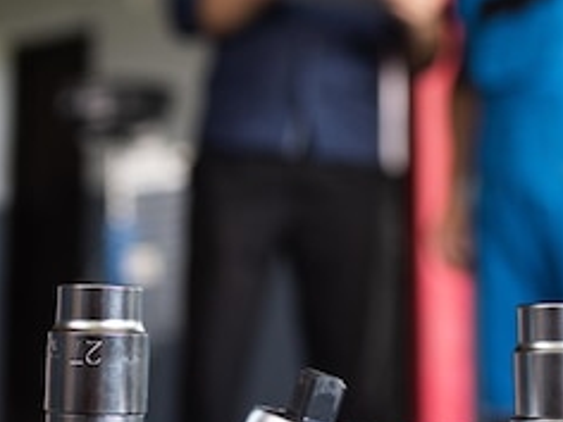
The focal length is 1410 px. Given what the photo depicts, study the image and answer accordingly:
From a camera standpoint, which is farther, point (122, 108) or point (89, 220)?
point (89, 220)

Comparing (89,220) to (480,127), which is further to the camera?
(89,220)

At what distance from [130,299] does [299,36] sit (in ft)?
4.56

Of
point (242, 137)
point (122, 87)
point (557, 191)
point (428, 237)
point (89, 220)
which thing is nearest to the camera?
point (557, 191)

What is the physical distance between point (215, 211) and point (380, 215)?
246mm

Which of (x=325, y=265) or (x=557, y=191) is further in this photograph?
(x=325, y=265)

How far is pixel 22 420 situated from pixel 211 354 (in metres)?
4.42

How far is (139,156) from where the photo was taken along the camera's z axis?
18.1 feet

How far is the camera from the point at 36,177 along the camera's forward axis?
20.9ft

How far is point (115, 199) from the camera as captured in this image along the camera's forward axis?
5.41 m

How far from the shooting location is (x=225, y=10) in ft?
6.65

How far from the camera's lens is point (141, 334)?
26.4 inches

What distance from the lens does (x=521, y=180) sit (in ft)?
5.62

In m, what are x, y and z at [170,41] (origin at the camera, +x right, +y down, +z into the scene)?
(-0.42, -0.64, 5.32)

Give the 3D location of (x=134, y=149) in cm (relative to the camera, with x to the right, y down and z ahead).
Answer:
(-58, -24, 552)

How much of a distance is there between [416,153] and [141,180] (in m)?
2.40

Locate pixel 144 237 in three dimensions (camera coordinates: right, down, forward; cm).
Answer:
(-53, 10, 542)

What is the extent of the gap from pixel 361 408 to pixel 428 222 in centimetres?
138

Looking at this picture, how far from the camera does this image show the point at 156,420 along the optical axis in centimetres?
507

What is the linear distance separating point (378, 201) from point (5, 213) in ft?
15.2

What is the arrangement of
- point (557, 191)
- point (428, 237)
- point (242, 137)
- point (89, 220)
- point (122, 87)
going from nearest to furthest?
point (557, 191) → point (242, 137) → point (428, 237) → point (122, 87) → point (89, 220)

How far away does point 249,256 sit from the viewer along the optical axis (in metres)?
1.97

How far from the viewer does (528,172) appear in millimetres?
1708
